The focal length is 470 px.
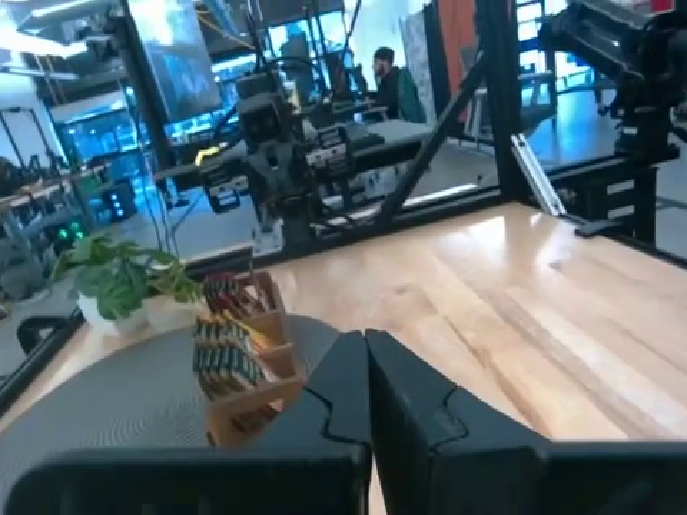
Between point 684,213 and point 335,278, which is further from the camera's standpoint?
point 684,213

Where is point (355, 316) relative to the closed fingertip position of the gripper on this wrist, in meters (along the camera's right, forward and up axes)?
(0.009, 0.415, -0.047)

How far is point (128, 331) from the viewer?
2.044 ft

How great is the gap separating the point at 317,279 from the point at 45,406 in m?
0.360

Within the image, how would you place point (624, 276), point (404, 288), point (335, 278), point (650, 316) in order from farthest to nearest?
point (335, 278) → point (404, 288) → point (624, 276) → point (650, 316)

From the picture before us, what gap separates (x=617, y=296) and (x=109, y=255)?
577 mm

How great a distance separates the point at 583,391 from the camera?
1.113 ft

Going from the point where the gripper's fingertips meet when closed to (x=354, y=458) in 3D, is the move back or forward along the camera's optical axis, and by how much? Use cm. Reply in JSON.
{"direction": "back", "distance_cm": 7.3}

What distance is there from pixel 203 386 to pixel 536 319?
0.303m

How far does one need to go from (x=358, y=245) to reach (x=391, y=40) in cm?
307.1

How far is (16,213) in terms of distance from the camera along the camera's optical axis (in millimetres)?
3670

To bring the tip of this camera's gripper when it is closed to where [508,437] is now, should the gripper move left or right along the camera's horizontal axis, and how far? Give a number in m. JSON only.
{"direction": "right", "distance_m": 0.017}

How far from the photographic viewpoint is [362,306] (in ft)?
1.785

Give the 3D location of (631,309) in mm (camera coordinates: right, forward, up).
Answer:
(253, 421, -46)

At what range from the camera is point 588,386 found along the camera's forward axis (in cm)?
34.2

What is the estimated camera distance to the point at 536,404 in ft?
1.110

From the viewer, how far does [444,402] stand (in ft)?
0.230

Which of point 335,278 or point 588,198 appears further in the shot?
point 588,198

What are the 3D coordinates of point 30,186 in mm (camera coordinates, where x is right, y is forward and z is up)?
(-2635, 3725, 597)

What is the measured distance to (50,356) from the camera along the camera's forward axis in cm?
60.0

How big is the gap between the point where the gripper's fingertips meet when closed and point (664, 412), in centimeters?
29.3

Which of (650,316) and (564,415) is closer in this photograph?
(564,415)

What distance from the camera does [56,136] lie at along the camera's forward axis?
4.109 metres

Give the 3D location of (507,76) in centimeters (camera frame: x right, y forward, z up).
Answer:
(24.8, 72.3, 27.6)

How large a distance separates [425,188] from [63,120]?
421.0cm

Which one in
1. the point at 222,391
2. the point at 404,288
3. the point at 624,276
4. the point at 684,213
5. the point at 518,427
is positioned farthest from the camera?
the point at 684,213

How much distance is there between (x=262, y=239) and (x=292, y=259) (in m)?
0.089
